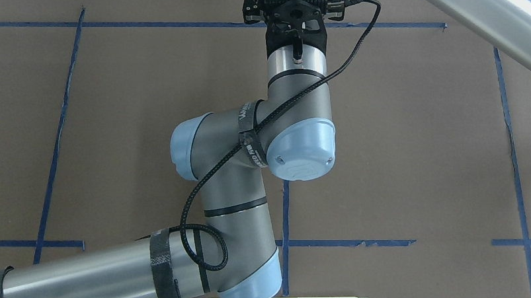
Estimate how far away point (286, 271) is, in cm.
73.9
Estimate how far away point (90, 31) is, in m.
0.890
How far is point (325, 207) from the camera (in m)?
0.777
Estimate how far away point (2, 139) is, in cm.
81.8
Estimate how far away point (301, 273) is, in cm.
73.9
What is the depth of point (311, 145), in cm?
48.6
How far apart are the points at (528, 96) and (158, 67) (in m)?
0.686
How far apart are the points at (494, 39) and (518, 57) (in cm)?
2.9
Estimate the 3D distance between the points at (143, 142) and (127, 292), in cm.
36.2
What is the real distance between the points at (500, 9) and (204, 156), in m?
0.346
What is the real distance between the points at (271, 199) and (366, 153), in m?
0.182
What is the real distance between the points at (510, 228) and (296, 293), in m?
0.368
